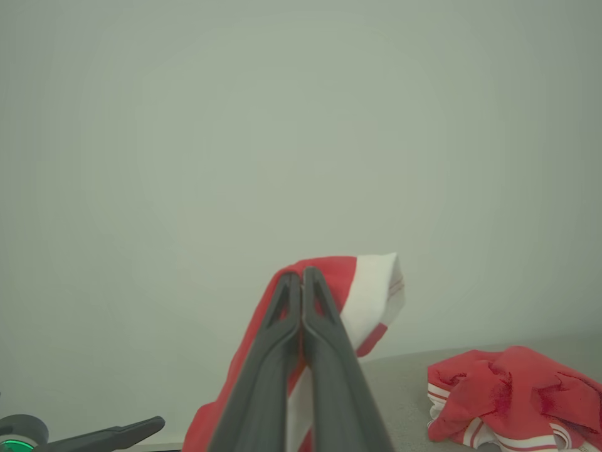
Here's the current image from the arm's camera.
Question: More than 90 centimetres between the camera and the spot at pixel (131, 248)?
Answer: No.

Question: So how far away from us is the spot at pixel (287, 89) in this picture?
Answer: 63.7 centimetres.

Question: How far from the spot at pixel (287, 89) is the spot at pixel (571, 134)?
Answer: 60.2 centimetres.

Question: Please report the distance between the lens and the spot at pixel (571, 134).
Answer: 65.8 centimetres.

